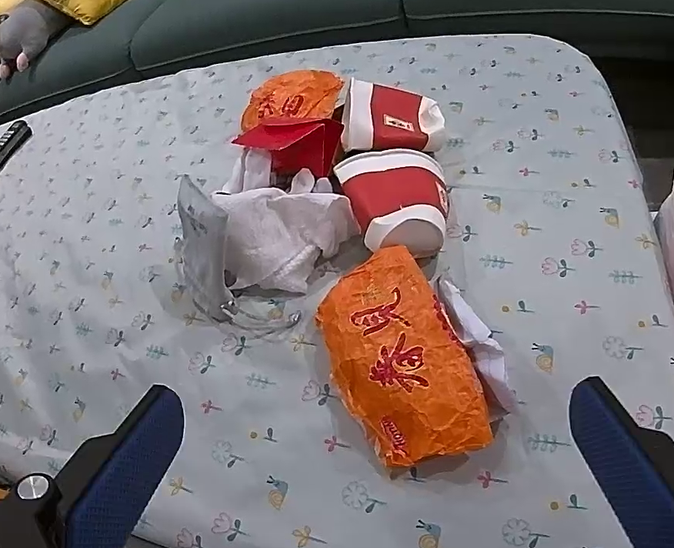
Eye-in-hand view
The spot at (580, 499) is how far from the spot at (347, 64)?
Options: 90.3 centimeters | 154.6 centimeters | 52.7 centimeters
52.7 centimeters
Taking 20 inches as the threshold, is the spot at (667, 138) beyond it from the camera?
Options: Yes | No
Yes
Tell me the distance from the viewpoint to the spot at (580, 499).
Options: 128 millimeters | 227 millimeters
227 millimeters
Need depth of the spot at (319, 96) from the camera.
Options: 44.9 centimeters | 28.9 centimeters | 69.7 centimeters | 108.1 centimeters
44.9 centimeters
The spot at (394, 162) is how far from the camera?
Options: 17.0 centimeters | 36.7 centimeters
36.7 centimeters
